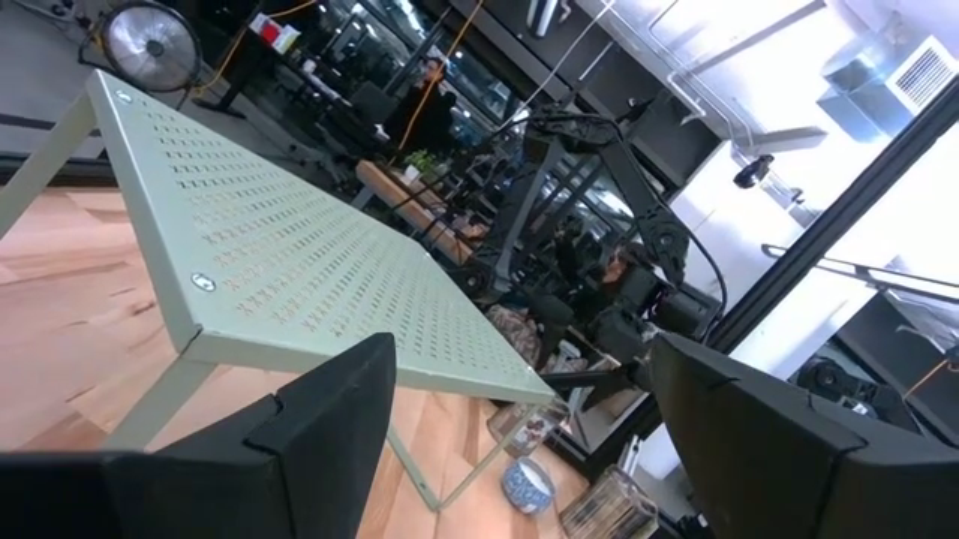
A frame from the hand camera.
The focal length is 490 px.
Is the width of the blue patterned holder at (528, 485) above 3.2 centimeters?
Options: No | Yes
Yes
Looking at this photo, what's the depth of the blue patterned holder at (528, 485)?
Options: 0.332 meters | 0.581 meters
0.581 meters
